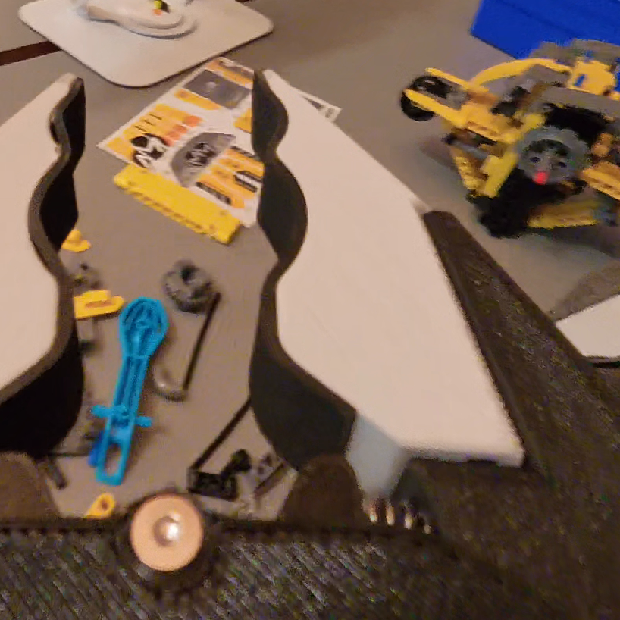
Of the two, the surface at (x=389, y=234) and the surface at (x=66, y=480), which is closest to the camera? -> The surface at (x=389, y=234)
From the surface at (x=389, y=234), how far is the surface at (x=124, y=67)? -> 0.464 m
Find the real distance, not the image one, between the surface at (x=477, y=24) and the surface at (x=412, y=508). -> 0.745 m
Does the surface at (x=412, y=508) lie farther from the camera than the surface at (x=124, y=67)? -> No
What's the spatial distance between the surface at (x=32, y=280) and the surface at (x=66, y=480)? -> 0.232 m
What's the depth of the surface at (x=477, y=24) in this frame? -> 0.704 m
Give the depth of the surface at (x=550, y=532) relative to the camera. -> 0.069 m
